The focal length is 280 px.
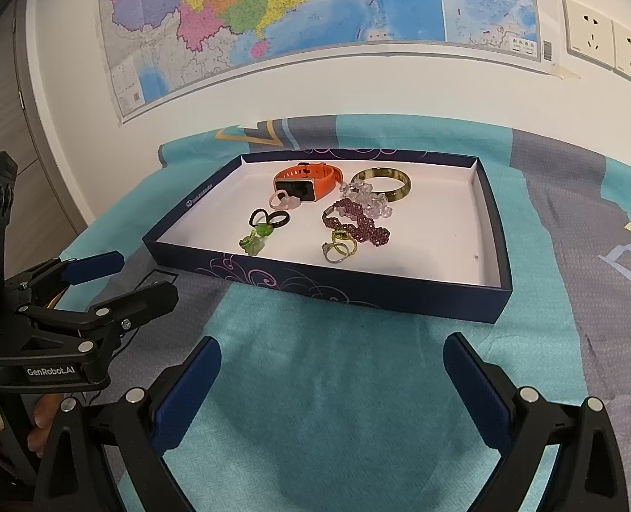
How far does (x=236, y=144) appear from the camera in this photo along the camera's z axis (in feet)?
1.500

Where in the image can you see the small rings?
(340, 246)

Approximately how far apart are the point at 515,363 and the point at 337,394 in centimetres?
10.1

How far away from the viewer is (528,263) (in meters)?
0.163

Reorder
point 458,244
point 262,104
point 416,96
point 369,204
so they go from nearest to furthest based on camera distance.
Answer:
1. point 458,244
2. point 369,204
3. point 416,96
4. point 262,104

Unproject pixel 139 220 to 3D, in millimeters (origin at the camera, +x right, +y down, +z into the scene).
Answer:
(-255, -53, 336)

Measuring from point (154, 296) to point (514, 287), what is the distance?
0.224 meters

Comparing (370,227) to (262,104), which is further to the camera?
(262,104)

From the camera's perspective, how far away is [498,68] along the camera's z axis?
232mm

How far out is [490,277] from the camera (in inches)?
6.19

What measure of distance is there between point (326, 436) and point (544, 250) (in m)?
0.213

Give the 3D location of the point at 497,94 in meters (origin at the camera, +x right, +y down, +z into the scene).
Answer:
(0.237, -0.219, 0.257)

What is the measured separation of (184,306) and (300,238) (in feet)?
0.364

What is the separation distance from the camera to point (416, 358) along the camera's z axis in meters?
0.134

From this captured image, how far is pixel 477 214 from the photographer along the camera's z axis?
0.215 meters

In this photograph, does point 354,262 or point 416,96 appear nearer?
point 354,262

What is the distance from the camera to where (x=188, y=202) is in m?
0.277

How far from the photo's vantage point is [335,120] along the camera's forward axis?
1.208 feet

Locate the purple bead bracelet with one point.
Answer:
[358, 223]
